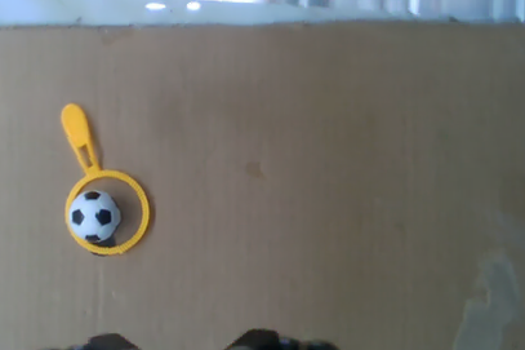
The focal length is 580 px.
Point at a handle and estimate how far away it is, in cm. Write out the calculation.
Position in the image: (75, 119)
Edges: (69, 104), (89, 173)
Size in the image = sqrt((89 - 69)^2 + (173 - 104)^2) = 72 px
True size ≈ 5.2 cm
Distance = focal length * true size / size in the image = 580 * 5.2 / 72 = 41.9 cm
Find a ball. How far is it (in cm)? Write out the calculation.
Position in the image: (94, 211)
Edges: (76, 198), (112, 234)
Size in the image = sqrt((112 - 76)^2 + (234 - 198)^2) = 51 px
True size ≈ 3.3 cm
Distance = focal length * true size / size in the image = 580 * 3.3 / 51 = 37.5 cm
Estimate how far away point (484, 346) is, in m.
0.416
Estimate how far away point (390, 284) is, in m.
0.417
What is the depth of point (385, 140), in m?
0.419
